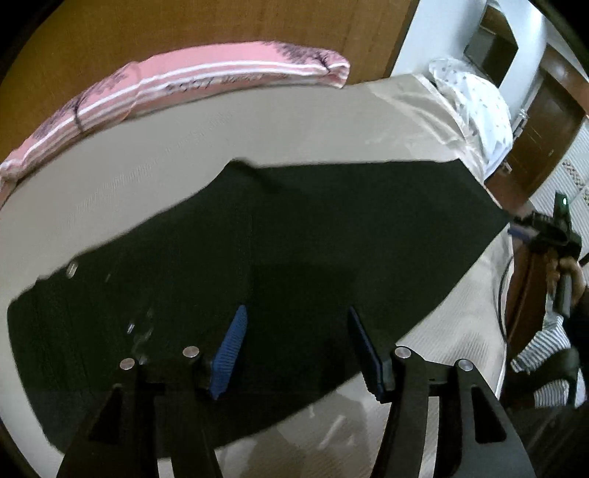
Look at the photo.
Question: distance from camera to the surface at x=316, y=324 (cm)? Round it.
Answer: 18

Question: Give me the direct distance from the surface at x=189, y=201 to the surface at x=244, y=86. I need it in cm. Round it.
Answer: 36

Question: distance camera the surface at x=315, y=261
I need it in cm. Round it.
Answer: 21

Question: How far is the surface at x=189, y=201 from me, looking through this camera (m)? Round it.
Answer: 0.22

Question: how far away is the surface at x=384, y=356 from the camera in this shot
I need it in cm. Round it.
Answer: 7

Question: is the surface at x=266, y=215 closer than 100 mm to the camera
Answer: nope

